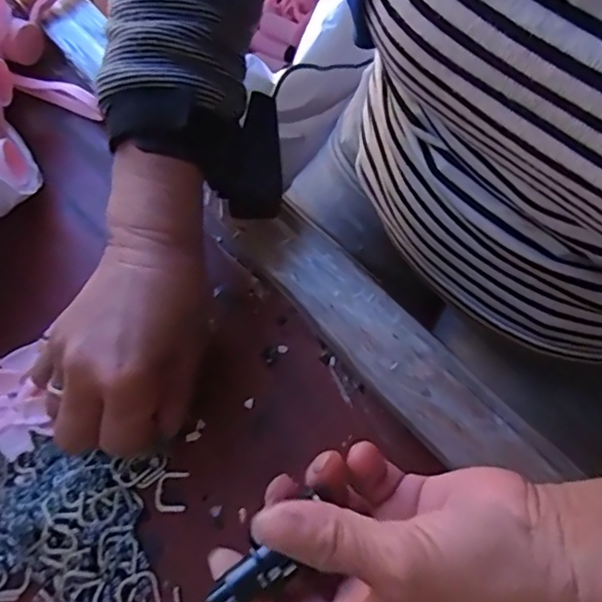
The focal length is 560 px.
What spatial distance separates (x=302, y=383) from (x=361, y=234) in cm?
16.7

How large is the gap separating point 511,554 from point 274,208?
0.676 ft

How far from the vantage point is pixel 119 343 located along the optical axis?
10.62 inches

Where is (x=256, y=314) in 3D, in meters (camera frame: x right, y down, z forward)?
(-0.024, 0.006, 0.342)

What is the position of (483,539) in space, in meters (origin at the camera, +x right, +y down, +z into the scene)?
(0.062, 0.079, 0.192)

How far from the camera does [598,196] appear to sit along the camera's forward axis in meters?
0.176

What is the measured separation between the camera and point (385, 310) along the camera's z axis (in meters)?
0.311

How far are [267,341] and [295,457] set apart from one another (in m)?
0.066

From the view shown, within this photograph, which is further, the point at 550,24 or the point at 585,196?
the point at 585,196

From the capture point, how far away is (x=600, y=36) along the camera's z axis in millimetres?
144

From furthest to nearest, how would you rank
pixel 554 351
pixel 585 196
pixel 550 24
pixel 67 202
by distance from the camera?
pixel 67 202 > pixel 554 351 > pixel 585 196 > pixel 550 24

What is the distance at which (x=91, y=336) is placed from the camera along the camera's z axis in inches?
10.76

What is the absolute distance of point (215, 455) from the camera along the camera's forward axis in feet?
1.054

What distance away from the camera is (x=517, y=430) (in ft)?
0.909

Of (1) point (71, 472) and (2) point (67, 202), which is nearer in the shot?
(1) point (71, 472)

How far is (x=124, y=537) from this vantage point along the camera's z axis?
31.2cm

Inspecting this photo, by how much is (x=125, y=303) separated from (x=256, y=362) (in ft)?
0.283

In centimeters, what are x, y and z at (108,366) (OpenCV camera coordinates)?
(-8.4, 2.8, 26.9)

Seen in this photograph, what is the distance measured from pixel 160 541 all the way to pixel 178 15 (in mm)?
264

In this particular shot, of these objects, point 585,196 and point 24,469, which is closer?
point 585,196

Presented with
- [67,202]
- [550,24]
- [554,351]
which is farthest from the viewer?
[67,202]

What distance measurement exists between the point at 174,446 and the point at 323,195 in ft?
0.781

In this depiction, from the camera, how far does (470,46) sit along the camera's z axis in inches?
6.69
